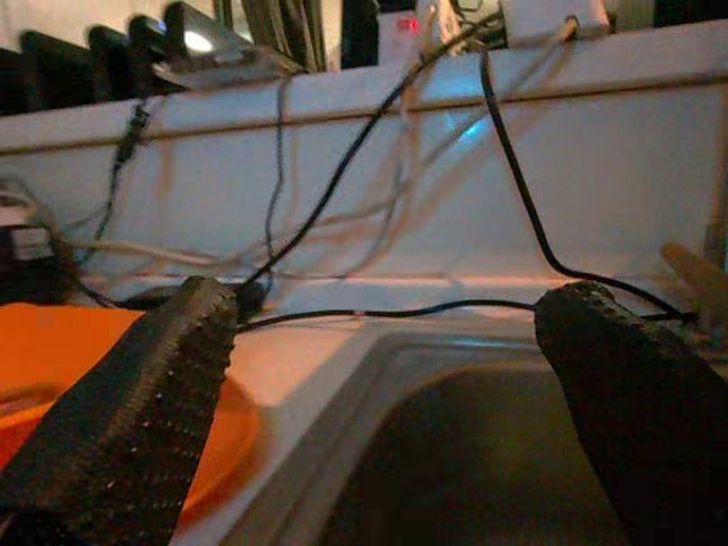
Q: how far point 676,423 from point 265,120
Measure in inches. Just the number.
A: 17.0
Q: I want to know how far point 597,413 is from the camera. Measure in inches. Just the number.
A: 3.2
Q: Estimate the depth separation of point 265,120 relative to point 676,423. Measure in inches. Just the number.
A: 14.7
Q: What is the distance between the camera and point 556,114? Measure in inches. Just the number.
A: 14.7
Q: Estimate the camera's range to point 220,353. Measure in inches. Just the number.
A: 3.4
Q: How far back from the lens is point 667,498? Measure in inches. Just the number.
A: 2.6
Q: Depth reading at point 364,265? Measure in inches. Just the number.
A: 18.1
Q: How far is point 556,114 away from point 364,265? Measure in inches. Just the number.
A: 8.6
